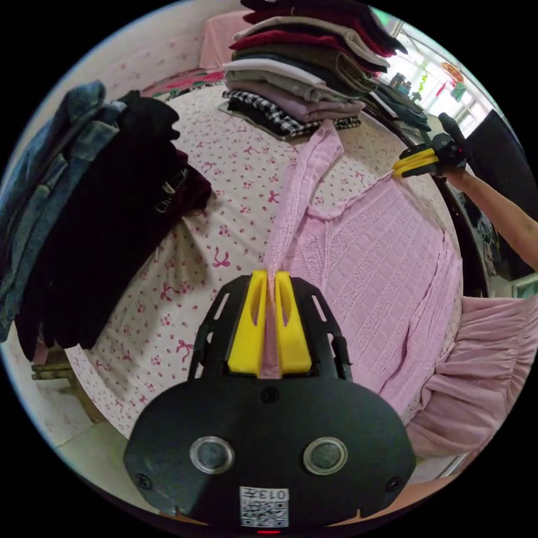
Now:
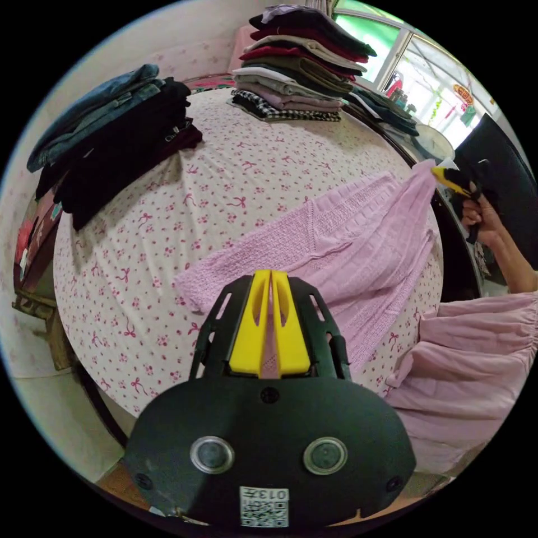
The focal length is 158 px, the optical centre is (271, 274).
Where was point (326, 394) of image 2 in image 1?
on the gripper
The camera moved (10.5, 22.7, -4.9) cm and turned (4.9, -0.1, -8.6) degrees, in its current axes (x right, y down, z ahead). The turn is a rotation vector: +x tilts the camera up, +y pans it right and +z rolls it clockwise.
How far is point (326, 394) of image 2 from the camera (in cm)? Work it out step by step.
Match in image 1: it moves with the camera, so can't triangulate
Estimated depth ≈ 4.5 cm
